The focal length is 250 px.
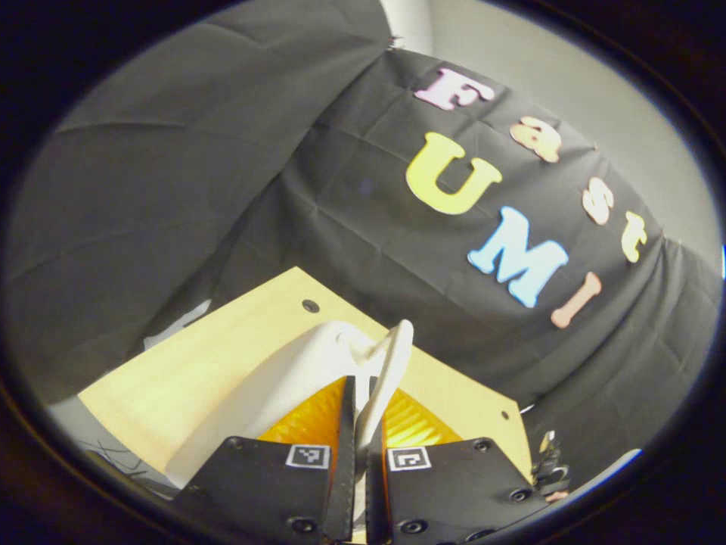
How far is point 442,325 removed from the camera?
1054mm

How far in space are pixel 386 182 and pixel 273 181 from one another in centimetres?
60.7

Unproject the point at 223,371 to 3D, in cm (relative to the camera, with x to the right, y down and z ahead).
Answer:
(-29.6, 23.6, 41.1)

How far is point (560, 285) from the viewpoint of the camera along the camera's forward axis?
85.5cm

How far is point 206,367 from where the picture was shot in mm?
389

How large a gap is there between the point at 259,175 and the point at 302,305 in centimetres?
77.9

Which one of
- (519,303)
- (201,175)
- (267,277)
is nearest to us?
(201,175)

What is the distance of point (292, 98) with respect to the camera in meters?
0.76

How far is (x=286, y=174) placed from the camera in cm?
111.5

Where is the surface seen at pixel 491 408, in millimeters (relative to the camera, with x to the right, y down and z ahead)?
(564, 674, 790)

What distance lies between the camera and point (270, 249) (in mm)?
1228

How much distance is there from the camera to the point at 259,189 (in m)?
1.12

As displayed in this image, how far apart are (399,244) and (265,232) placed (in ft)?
2.35

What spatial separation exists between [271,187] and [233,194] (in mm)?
239

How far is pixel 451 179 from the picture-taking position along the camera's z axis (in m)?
0.92

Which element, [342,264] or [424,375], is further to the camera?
[342,264]

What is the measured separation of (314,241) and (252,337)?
2.264 feet

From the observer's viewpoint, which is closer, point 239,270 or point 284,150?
point 284,150

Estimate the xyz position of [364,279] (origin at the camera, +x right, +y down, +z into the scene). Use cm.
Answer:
(0.5, 3.7, 110.6)

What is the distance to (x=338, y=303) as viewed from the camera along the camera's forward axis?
928mm

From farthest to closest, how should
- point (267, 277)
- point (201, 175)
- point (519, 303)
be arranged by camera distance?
point (267, 277), point (519, 303), point (201, 175)

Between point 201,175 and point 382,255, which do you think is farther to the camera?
point 382,255

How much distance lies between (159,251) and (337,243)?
2.712 feet
